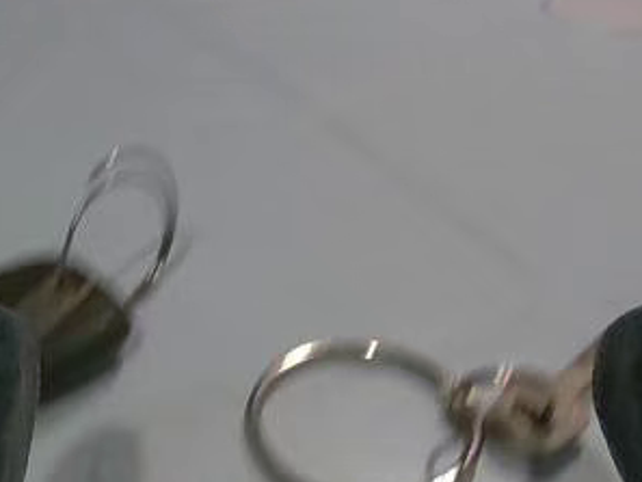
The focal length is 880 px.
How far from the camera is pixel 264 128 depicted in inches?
10.64

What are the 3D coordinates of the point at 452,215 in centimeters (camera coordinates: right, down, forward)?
(3.4, -0.7, 23.3)

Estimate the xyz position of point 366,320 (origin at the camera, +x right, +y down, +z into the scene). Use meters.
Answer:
(0.009, 0.017, 0.191)

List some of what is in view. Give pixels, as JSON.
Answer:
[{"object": "ring", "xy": [433, 433]}]

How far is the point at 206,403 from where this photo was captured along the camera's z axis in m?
0.166

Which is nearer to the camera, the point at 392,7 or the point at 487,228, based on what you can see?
the point at 487,228

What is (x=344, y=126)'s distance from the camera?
27.6cm

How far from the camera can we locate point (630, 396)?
9.9cm

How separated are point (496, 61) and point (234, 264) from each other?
0.167 m

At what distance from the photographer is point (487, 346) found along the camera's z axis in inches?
7.33

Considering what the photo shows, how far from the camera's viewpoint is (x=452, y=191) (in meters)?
0.245

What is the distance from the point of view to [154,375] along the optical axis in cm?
17.1

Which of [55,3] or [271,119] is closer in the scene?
[271,119]

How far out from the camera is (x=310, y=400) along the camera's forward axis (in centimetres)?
16.8

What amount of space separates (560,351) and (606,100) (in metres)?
0.148

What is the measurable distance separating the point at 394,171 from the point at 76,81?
11.4cm

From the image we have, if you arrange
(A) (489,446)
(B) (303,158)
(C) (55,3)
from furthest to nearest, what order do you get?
(C) (55,3) → (B) (303,158) → (A) (489,446)

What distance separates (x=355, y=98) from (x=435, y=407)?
0.148 m
